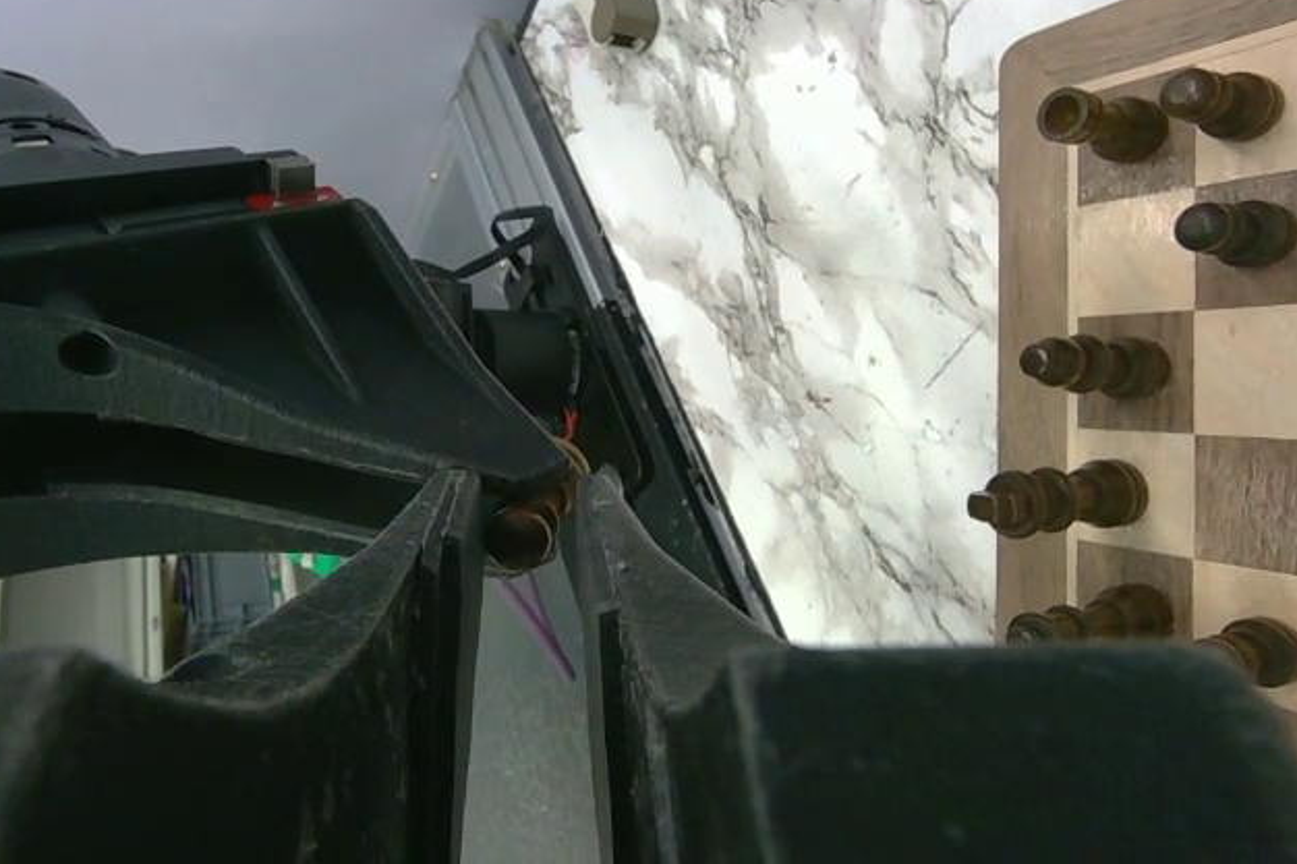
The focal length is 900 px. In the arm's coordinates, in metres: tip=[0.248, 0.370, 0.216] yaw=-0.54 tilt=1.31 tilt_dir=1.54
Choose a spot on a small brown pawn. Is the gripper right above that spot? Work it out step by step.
Small brown pawn: pixel (1235, 102)
Where the gripper would land: (558, 486)
Error right in the image ≈ 0.040 m
Error up in the image ≈ 0.085 m
Image right, in the arm's axes = (cos(yaw), sin(yaw)) = (cos(-0.54), sin(-0.54)) = (0.858, -0.514)
Image up, in the arm's axes = (-sin(yaw), cos(yaw)) = (0.514, 0.858)
Move = error right * image right + error up * image up = 0.040 * (0.858, -0.514) + 0.085 * (0.514, 0.858) = (0.078, 0.052) m
New position = tip + move = (0.248, 0.370) + (0.078, 0.052) = (0.326, 0.422) m
Length of the move = sqrt(0.078^2 + 0.052^2) = 0.094 m
Lined up (within 0.02 m)? 0.094 >= 0.02, so no
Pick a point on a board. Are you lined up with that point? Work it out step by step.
Board: pixel (1277, 444)
Where the gripper would land: (558, 486)
Error right in the image ≈ 0.033 m
Error up in the image ≈ 0.008 m
Image right, in the arm's axes = (cos(yaw), sin(yaw)) = (cos(-0.54), sin(-0.54)) = (0.858, -0.514)
Image up, in the arm's axes = (-sin(yaw), cos(yaw)) = (0.514, 0.858)
Move = error right * image right + error up * image up = 0.033 * (0.858, -0.514) + 0.008 * (0.514, 0.858) = (0.032, -0.010) m
New position = tip + move = (0.248, 0.370) + (0.032, -0.010) = (0.280, 0.360) m
Length of the move = sqrt(0.032^2 + (-0.010)^2) = 0.034 m
Lined up (within 0.02 m)? 0.034 >= 0.02, so no
